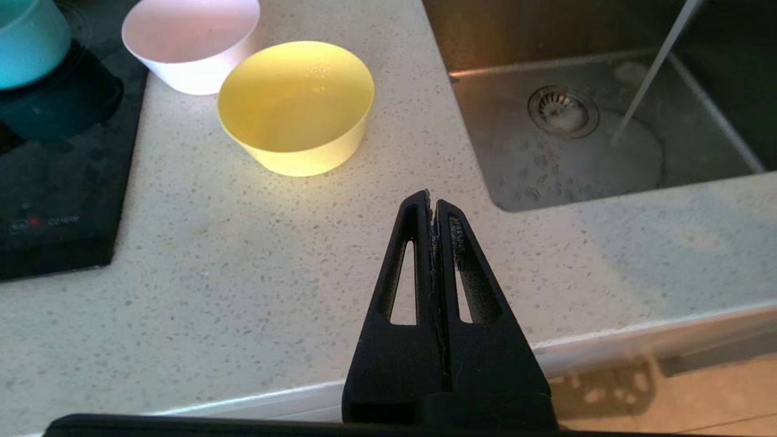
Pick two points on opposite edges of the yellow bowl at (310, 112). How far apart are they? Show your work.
True size: about 12.1 cm
Edge pixels: (249, 55), (354, 152)
Size in pixels = sqrt((354 - 249)^2 + (152 - 55)^2) = 143 px
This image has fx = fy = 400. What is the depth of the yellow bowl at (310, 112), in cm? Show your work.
Depth = focal length * true size / size in pixels = 400 * 12.1 / 143 = 33.8 cm
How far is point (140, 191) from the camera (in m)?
0.316
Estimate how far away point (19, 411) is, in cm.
23.7
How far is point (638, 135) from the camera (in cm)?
63.0
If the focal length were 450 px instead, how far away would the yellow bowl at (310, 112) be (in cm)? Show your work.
Depth = focal length * true size / size in pixels = 450 * 12.1 / 143 = 38.1 cm
